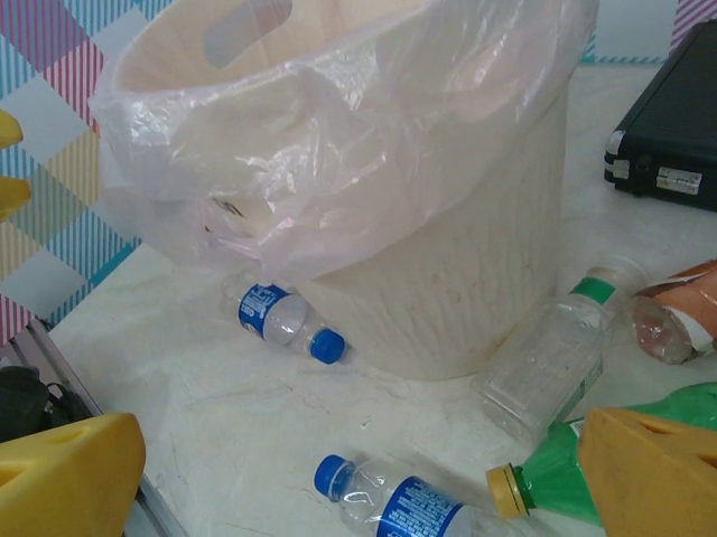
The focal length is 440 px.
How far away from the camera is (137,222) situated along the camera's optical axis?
0.243m

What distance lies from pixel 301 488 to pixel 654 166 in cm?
41.1

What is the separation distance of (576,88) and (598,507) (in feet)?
1.951

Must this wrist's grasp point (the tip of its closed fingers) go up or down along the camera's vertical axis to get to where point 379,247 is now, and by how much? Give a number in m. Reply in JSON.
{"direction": "up", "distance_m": 0.044}

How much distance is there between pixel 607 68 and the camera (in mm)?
557

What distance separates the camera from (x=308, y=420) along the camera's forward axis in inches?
15.90

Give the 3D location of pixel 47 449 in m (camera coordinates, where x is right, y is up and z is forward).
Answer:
(-0.051, -0.030, 0.073)

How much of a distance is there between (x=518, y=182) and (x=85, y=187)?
67.4cm

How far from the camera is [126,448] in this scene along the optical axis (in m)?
0.087

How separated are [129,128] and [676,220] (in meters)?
0.438

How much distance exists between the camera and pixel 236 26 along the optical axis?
1.113 feet

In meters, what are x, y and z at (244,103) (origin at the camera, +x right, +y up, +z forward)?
(-0.040, 0.062, 0.162)

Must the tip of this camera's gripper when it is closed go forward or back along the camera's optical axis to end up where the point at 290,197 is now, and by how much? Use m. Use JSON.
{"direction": "forward", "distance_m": 0.084}

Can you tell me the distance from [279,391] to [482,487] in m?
0.207

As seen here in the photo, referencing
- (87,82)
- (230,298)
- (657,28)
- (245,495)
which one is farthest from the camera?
(87,82)

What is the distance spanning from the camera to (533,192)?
0.251 metres

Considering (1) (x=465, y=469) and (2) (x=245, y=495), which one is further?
(2) (x=245, y=495)

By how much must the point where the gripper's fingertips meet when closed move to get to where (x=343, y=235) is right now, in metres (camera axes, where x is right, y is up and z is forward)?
(-0.005, 0.049, 0.082)

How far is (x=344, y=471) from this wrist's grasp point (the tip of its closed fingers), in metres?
0.266

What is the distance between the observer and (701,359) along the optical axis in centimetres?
31.7

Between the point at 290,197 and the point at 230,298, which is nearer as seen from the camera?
the point at 290,197

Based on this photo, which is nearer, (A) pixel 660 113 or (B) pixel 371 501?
(B) pixel 371 501

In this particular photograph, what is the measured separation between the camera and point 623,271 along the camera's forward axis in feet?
1.103

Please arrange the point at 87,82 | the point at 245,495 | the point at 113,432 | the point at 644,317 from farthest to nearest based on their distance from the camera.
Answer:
the point at 87,82, the point at 245,495, the point at 644,317, the point at 113,432

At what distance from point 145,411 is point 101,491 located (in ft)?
1.508

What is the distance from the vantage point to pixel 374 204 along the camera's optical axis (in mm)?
164

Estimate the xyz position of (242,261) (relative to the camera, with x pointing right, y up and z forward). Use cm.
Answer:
(-5.9, 0.5, 23.4)
